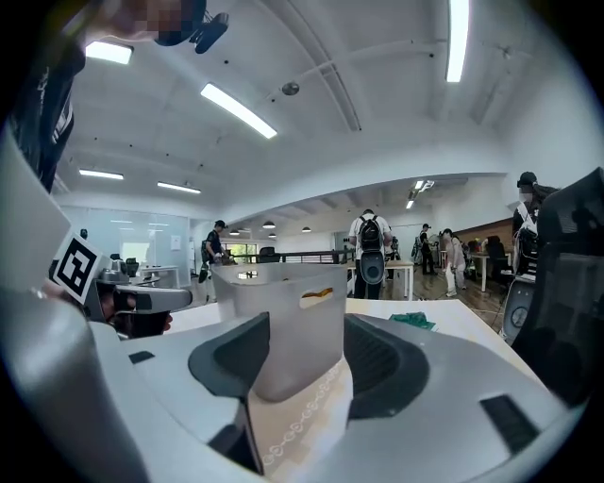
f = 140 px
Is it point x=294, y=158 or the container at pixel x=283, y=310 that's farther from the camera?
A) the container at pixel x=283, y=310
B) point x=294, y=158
B

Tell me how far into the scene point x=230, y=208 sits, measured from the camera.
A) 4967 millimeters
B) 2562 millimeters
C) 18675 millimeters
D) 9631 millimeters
A

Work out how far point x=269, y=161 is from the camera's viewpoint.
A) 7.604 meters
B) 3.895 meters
B

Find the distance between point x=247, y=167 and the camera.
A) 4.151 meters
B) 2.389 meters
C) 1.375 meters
A

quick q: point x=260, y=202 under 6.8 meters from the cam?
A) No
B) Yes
B

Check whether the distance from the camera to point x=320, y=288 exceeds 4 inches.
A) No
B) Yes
B

